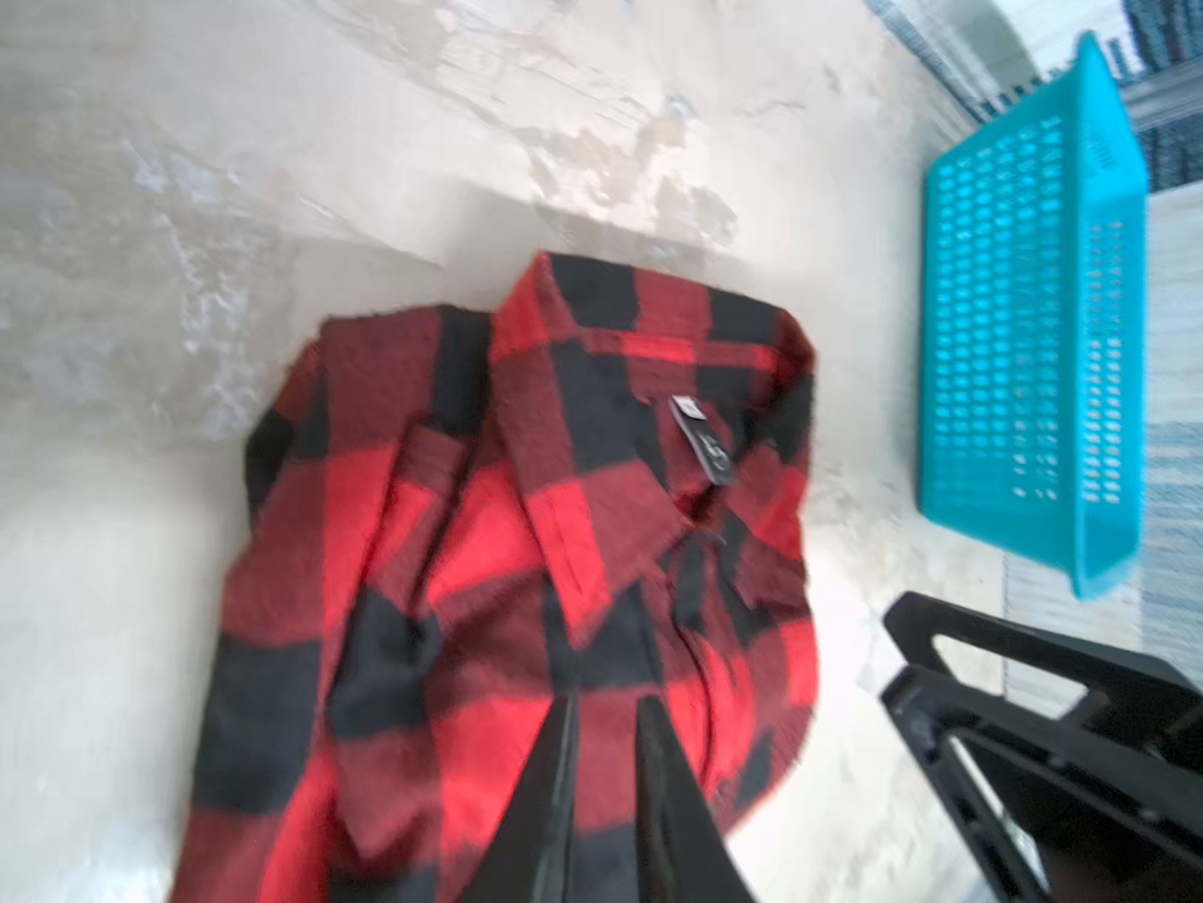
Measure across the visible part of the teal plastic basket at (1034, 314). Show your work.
Real size ≈ 30.1 cm
Edges: (1030, 558), (1039, 89)
Size in pixels = sqrt((1039 - 1030)^2 + (558 - 89)^2) = 469 px
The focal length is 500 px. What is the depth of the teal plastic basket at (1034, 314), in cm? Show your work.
Depth = focal length * real size / size in pixels = 500 * 30.1 / 469 = 32.1 cm
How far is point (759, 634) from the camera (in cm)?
21.5
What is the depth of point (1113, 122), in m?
0.41
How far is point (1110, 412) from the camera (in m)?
0.47
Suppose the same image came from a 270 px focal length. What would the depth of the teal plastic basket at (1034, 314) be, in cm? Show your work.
Depth = focal length * real size / size in pixels = 270 * 30.1 / 469 = 17.3 cm
